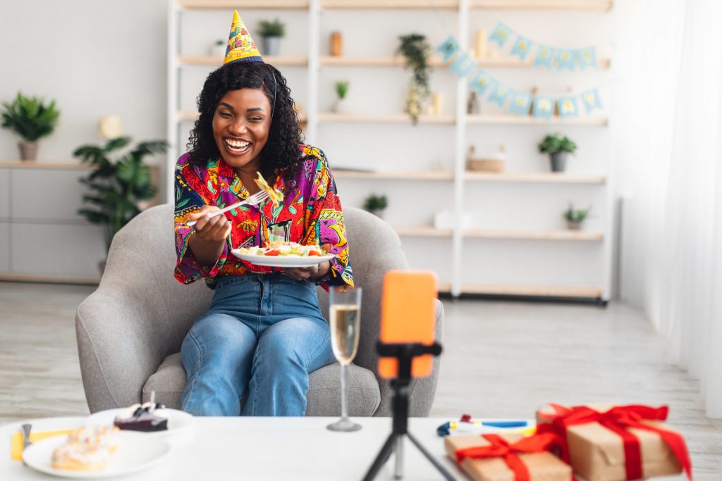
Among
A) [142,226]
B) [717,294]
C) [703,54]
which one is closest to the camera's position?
[142,226]

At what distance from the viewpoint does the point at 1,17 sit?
5.82m

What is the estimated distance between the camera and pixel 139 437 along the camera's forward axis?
3.73ft

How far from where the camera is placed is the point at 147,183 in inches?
210

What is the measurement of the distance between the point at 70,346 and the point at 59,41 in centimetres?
320

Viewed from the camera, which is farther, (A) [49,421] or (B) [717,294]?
(B) [717,294]

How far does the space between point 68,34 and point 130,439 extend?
5.41 m

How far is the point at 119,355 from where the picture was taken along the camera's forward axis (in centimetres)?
163

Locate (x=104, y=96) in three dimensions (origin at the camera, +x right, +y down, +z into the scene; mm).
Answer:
(-2049, -1155, 5770)

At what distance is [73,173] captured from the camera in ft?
18.3

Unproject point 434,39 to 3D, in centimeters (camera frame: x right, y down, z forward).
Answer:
(56, -152, 546)

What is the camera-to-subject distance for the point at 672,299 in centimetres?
346

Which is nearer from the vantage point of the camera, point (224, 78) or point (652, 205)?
point (224, 78)

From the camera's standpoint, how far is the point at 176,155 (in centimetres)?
560

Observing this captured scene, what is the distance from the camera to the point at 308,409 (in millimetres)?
1646

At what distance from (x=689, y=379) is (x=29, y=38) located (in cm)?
536

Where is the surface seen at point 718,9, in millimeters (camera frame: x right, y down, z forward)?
(1465, -949, 2961)

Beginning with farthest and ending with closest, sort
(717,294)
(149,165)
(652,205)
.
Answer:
(149,165)
(652,205)
(717,294)

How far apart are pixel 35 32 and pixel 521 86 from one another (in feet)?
12.7

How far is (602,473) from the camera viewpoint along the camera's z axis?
988 mm

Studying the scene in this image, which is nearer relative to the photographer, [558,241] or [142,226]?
[142,226]

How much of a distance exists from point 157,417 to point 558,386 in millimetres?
2198

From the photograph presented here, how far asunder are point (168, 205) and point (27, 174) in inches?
155
